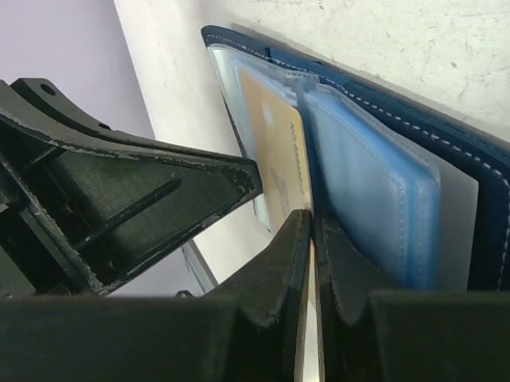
Would moving the card holder at (503, 174) left or right bring it to the horizontal centre of the image?
Answer:
Left.
So, is the wallet at (429, 193) currently right of my fingers?
Answer:
Yes.
